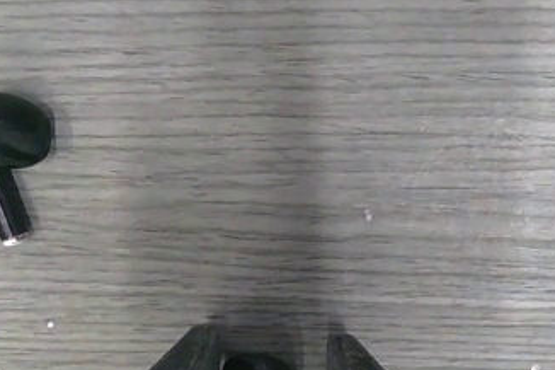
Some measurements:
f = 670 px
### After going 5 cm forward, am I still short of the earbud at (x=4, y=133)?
No

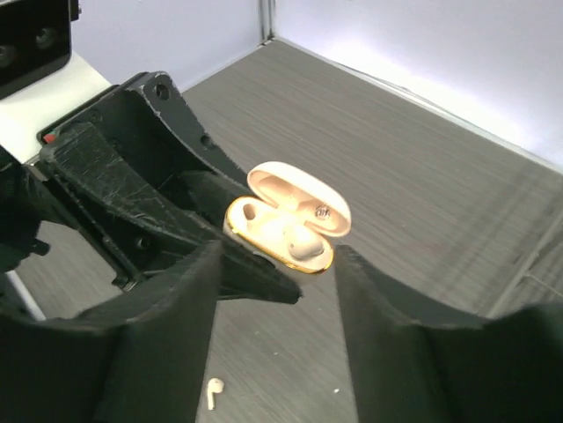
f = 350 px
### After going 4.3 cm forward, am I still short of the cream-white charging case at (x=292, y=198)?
No

